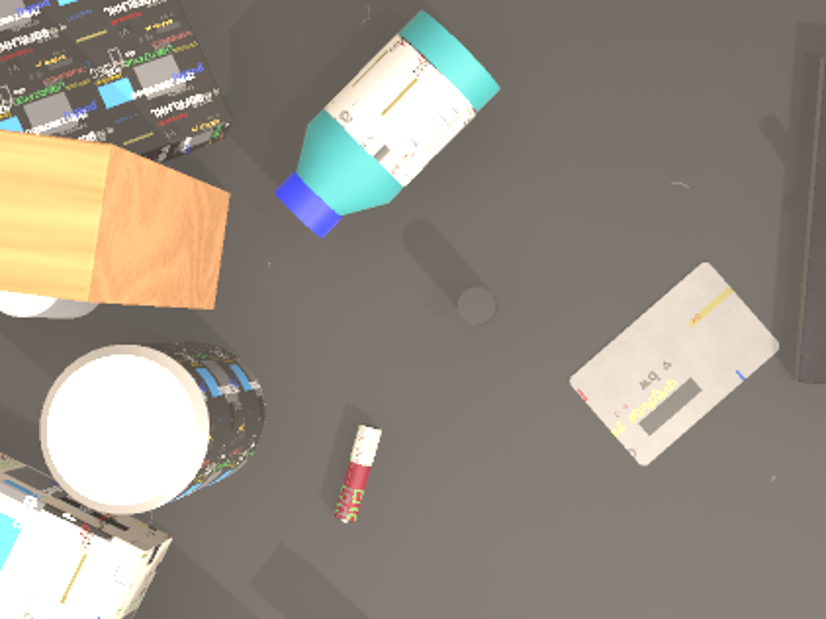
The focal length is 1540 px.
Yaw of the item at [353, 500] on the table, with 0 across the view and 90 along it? 74 deg
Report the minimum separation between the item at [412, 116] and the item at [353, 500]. 3.5 inches
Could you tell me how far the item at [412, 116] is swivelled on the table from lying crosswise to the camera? 45 deg
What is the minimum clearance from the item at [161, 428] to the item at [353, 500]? 1.7 inches
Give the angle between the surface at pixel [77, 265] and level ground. 0 deg
